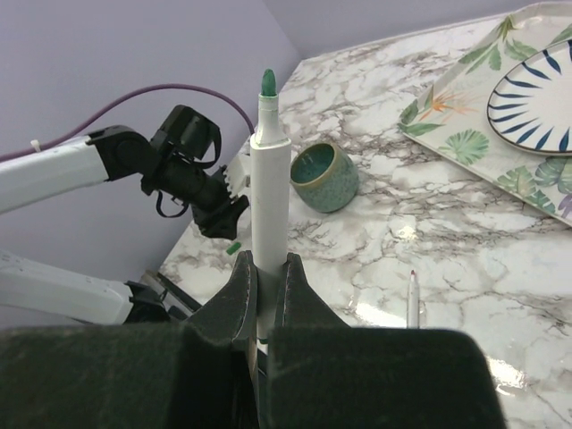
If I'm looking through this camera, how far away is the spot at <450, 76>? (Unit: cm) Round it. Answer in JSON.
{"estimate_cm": 60}
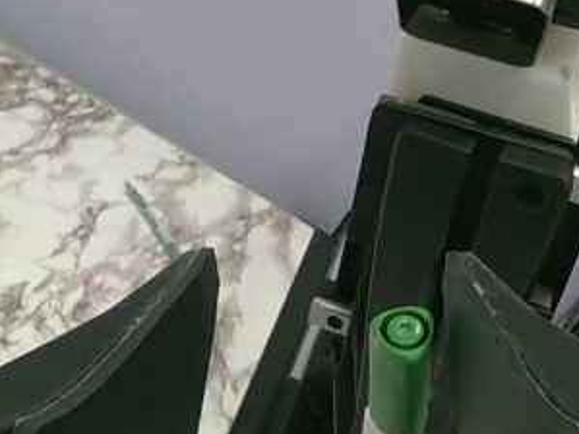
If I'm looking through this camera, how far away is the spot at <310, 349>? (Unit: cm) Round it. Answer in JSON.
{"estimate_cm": 75}
